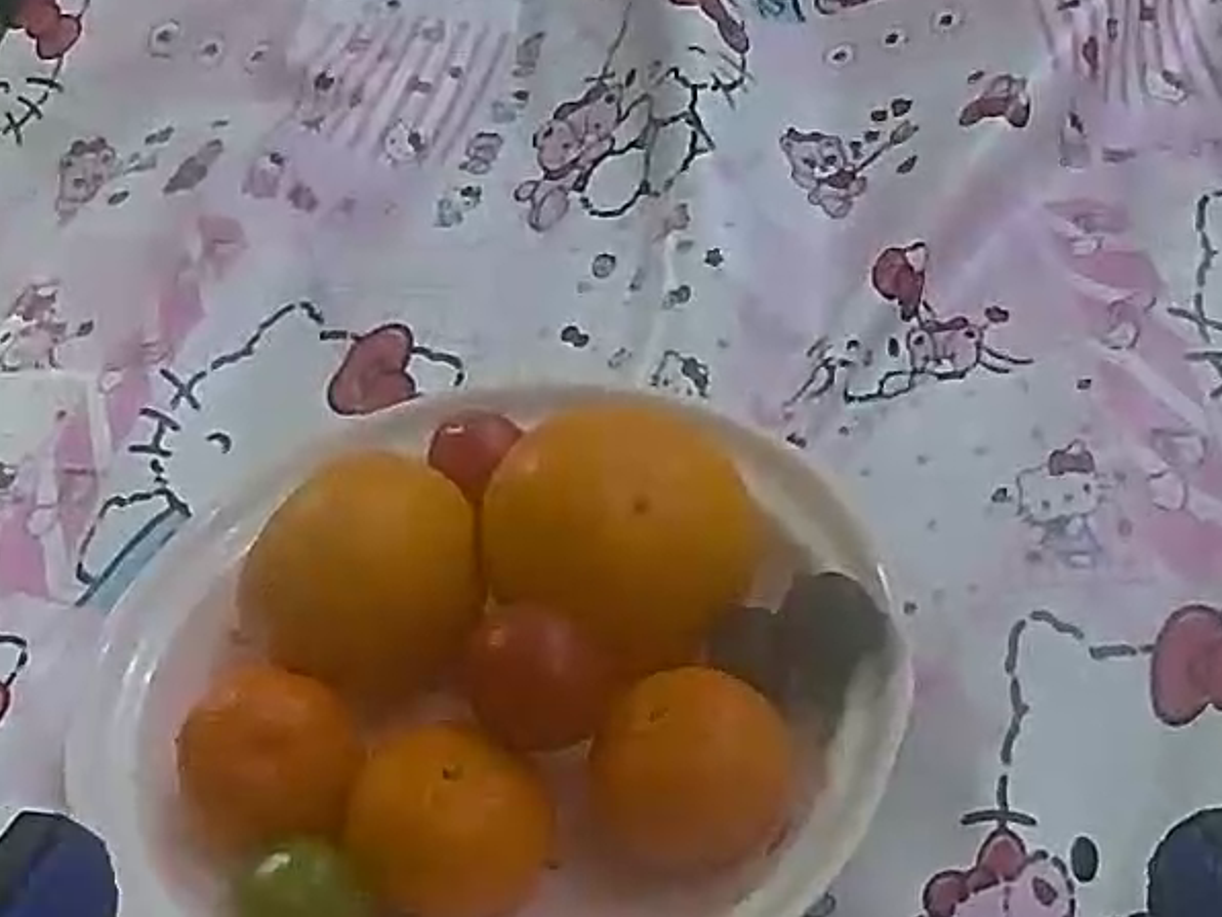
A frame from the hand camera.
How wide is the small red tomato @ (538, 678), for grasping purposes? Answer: 0.032 m.
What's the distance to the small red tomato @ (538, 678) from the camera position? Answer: 0.260 m.
